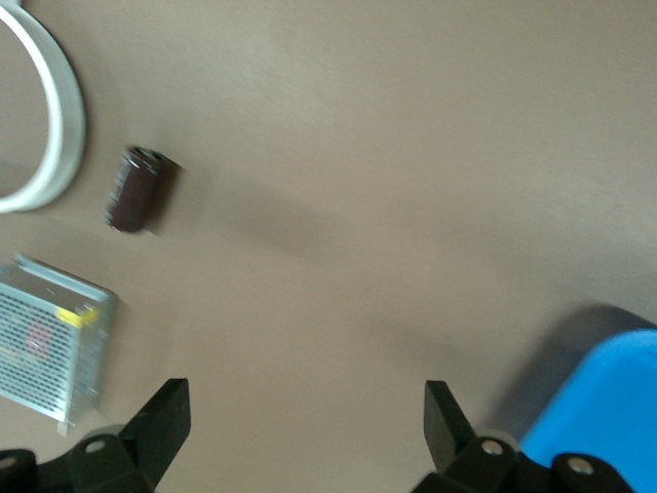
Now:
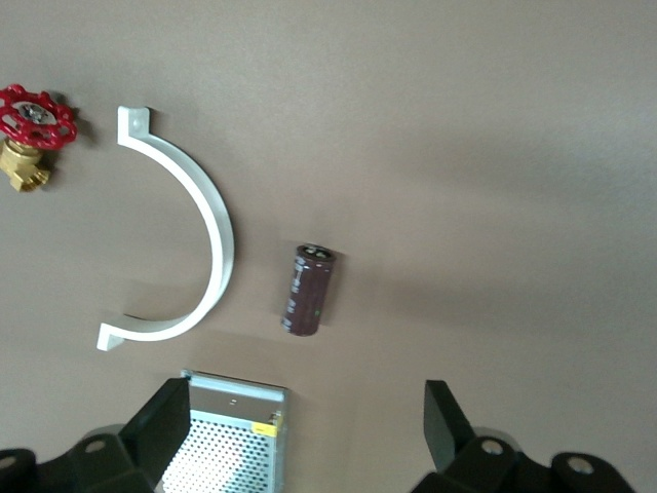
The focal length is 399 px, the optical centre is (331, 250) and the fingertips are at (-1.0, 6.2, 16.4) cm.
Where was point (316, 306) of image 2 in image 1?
[139, 205]
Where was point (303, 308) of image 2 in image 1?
[125, 204]
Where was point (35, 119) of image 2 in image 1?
out of view
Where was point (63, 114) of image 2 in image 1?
out of view
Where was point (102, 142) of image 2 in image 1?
out of view
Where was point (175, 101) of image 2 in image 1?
out of view
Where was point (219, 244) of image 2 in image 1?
[58, 128]
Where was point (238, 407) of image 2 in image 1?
[54, 295]
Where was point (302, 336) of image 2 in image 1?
[125, 234]
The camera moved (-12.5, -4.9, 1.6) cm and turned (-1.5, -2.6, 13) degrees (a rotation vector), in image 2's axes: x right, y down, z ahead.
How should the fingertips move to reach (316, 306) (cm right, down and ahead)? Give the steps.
Same point in image 1: (139, 205)
Lens distortion: small
Corrected for the turn = (139, 205) rotated by (1.5, 2.6, -13) degrees = (154, 237)
Shift in x = 154 − 316 = -162 px
Pixels from centre = 154 − 331 = -177 px
Depth = (focal length × move right − pixels from centre × move ahead) ÷ shift = (399 × (-12.5) − (-177) × 1.6) ÷ (-162) = (-4987.5 − (-283.2)) ÷ (-162) = -4704.3 ÷ (-162) = 29.0 cm
Right of the camera = (x − centre x) × depth ÷ focal length = (316 − 331) × 29.0 ÷ 399 = -1.1 cm
Down from the camera = (y − centre y) × depth ÷ focal length = (306 − 250) × 29.0 ÷ 399 = 4.1 cm
Offset = (right, down, depth) − fingertips = (-1.1, 4.1, 29.0) − (-1.0, 6.2, 16.4) = (-0.1, -2.1, 12.6) cm
Between the fingers? no
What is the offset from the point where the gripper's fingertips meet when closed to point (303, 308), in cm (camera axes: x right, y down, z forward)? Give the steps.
Same point in image 1: (125, 204)
Lens distortion: small
Corrected for the turn = (125, 204) rotated by (1.5, 2.6, -13) degrees = (141, 239)
Shift in x = 141 − 303 = -162 px
Pixels from centre = 141 − 331 = -190 px
Depth = (focal length × move right − pixels from centre × move ahead) ÷ shift = (399 × (-12.5) − (-190) × 1.6) ÷ (-162) = (-4987.5 − (-304)) ÷ (-162) = -4683.5 ÷ (-162) = 28.9 cm
Right of the camera = (x − centre x) × depth ÷ focal length = (303 − 331) × 28.9 ÷ 399 = -2.0 cm
Down from the camera = (y − centre y) × depth ÷ focal length = (308 − 250) × 28.9 ÷ 399 = 4.2 cm
Offset = (right, down, depth) − fingertips = (-2.0, 4.2, 28.9) − (-1.0, 6.2, 16.4) = (-1.0, -2.0, 12.5) cm
Between the fingers? no
